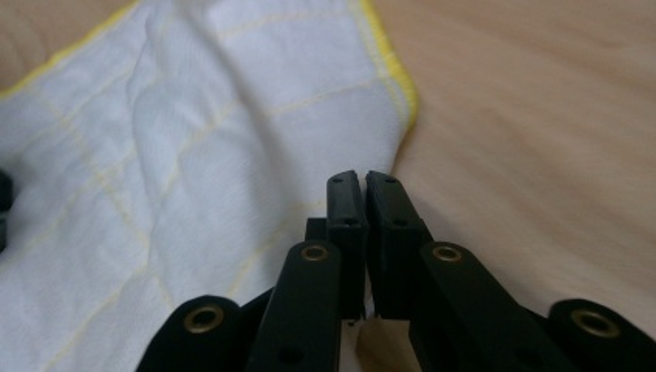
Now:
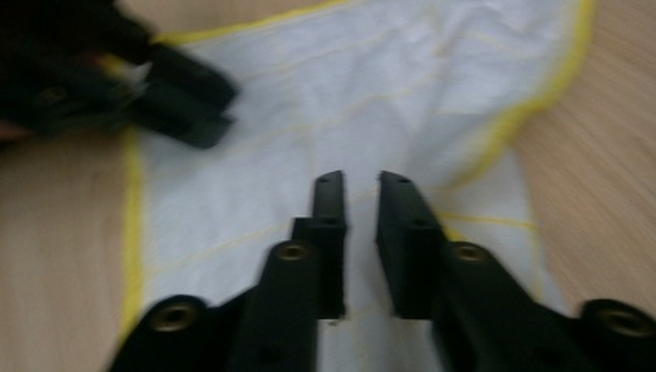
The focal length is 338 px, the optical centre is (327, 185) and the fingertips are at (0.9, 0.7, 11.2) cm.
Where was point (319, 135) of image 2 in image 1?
[124, 174]
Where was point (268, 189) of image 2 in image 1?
[83, 267]
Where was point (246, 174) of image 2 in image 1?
[57, 261]
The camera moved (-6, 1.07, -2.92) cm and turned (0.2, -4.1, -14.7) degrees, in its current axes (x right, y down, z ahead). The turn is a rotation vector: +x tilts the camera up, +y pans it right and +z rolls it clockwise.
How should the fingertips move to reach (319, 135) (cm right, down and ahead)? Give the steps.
Same point in image 1: (124, 174)
Lens distortion: small
Corrected for the turn = (124, 174) rotated by (-0.2, 4.1, 14.7) degrees = (164, 129)
Disparity in x = 164 − 319 = -155 px
Pixels from centre = 164 − 327 = -163 px
Depth = (focal length × move right − pixels from centre × move ahead) / disparity = (338 × (-6) − (-163) × (-2.92)) / (-155) = (-2028 − 475.96) / (-155) = -2503.96 / (-155) = 16.2 cm
Right of the camera = (x − centre x) × depth / focal length = (319 − 327) × 16.2 / 338 = -0.4 cm
Down from the camera = (y − centre y) × depth / focal length = (135 − 185) × 16.2 / 338 = -2.4 cm
Offset = (right, down, depth) − fingertips = (-0.4, -2.4, 16.2) − (0.9, 0.7, 11.2) = (-1.3, -3.1, 5.0) cm
If I closed now, would that point be between the fingertips? no
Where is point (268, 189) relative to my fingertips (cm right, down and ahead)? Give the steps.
Same point in image 1: (83, 267)
Lens distortion: small
Corrected for the turn = (83, 267) rotated by (-0.2, 4.1, 14.7) degrees = (106, 206)
Disparity in x = 106 − 268 = -162 px
Pixels from centre = 106 − 327 = -221 px
Depth = (focal length × move right − pixels from centre × move ahead) / disparity = (338 × (-6) − (-221) × (-2.92)) / (-162) = (-2028 − 645.32) / (-162) = -2673.32 / (-162) = 16.5 cm
Right of the camera = (x − centre x) × depth / focal length = (268 − 327) × 16.5 / 338 = -2.9 cm
Down from the camera = (y − centre y) × depth / focal length = (189 − 185) × 16.5 / 338 = 0.2 cm
Offset = (right, down, depth) − fingertips = (-2.9, 0.2, 16.5) − (0.9, 0.7, 11.2) = (-3.8, -0.5, 5.3) cm
If I closed now, would that point be between the fingertips? no
